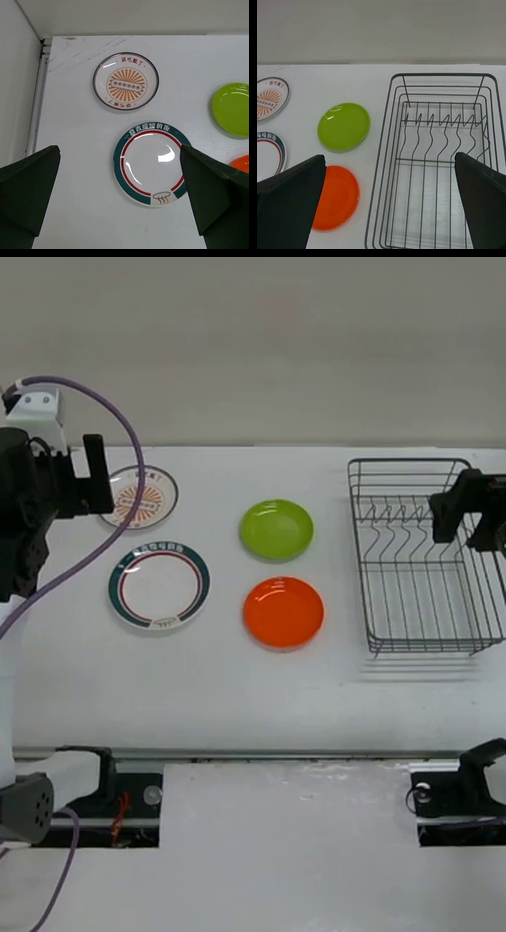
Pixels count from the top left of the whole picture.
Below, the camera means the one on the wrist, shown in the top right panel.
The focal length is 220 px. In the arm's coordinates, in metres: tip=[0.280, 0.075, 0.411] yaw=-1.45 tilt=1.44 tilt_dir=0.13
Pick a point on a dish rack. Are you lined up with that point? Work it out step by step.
Dish rack: pixel (442, 206)
Going straight down, the gripper lands at: (421, 234)
Error right in the picture ≈ 0.050 m
Error up in the picture ≈ 0.055 m
Picture right, in the arm's axes = (cos(yaw), sin(yaw)) = (cos(-1.45), sin(-1.45)) = (0.121, -0.993)
Picture up, in the arm's axes = (-sin(yaw), cos(yaw)) = (0.993, 0.121)
Move = error right × picture right + error up × picture up = 0.050 × (0.121, -0.993) + 0.055 × (0.993, 0.121) = (0.061, -0.043) m
Target = tip + move = (0.280, 0.075) + (0.061, -0.043) = (0.341, 0.032) m
Length of the move = √(0.061² + (-0.043)²) = 0.075 m
Lined up (within 0.02 m)? 0.075 ≥ 0.02, so no
